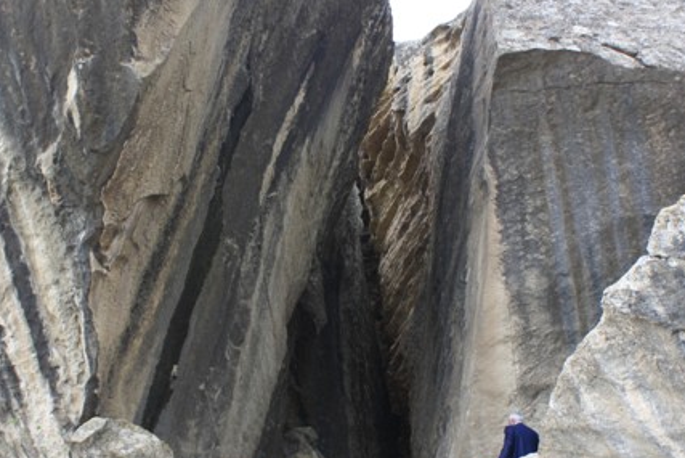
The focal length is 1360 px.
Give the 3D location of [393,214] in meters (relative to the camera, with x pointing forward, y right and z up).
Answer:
(19.81, 0.74, 0.21)

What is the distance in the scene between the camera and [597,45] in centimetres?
1342

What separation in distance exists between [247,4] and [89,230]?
343 centimetres

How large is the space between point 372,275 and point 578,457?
1135 centimetres

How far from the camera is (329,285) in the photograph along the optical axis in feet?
61.2

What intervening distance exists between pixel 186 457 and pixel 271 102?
4070 millimetres

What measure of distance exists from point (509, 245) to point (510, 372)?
1239 millimetres

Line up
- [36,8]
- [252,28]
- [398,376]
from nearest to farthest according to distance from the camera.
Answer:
[36,8], [252,28], [398,376]

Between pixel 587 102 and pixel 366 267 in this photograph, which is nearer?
pixel 587 102

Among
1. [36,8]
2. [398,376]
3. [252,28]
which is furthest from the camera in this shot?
[398,376]

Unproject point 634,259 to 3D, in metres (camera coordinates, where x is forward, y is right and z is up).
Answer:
(13.20, 2.79, -0.29)

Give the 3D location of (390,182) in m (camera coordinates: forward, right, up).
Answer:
(20.13, 0.70, 0.68)

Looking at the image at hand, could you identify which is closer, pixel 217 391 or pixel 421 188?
pixel 217 391

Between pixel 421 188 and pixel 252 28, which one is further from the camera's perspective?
pixel 421 188

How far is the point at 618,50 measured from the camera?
13.4m

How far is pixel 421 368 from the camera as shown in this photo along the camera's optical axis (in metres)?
16.4

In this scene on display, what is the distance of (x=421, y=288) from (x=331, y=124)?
2478 mm

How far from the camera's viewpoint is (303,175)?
15.9 m

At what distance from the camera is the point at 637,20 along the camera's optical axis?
13.9 meters

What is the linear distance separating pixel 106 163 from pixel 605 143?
4.83 meters

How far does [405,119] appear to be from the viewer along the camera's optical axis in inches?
777

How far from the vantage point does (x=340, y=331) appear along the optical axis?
18.4 metres

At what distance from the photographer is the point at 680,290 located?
8755mm
